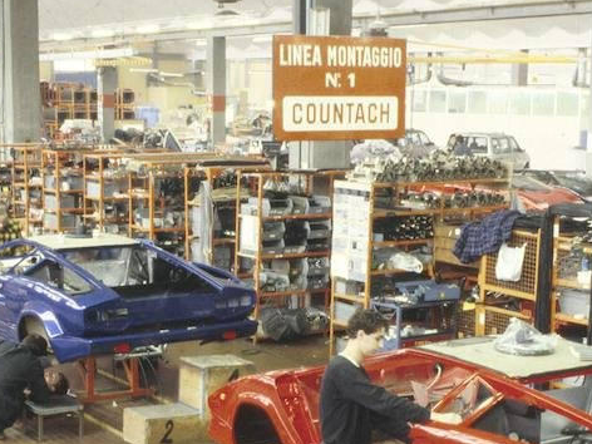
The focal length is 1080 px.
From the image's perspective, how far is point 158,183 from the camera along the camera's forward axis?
16030 millimetres

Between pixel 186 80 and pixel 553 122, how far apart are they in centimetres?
2929

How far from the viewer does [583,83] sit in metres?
36.9

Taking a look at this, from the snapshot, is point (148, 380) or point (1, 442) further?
point (148, 380)

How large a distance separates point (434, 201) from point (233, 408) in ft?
18.9

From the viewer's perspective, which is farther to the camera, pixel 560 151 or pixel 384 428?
pixel 560 151

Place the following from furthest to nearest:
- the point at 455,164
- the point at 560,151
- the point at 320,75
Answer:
the point at 560,151 → the point at 455,164 → the point at 320,75

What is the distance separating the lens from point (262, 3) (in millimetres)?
31900

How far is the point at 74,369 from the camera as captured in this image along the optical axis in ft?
40.2

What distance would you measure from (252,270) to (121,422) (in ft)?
13.9

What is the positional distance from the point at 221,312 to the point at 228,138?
2606 cm

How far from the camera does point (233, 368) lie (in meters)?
9.74

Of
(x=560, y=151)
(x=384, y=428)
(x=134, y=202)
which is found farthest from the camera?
(x=560, y=151)

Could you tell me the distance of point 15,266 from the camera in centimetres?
1121

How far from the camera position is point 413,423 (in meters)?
5.97

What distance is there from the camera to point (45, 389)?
9419 mm

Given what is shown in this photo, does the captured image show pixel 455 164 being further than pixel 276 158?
No

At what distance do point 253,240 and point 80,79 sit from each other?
186ft

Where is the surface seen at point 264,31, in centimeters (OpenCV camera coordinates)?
(-109, -623, 3611)

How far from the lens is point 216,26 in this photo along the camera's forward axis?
34.6 meters

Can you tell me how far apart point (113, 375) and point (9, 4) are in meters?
13.0

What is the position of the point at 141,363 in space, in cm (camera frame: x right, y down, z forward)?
(-164, 149, 1125)

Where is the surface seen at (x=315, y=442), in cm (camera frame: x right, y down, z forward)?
(13, 146, 708)
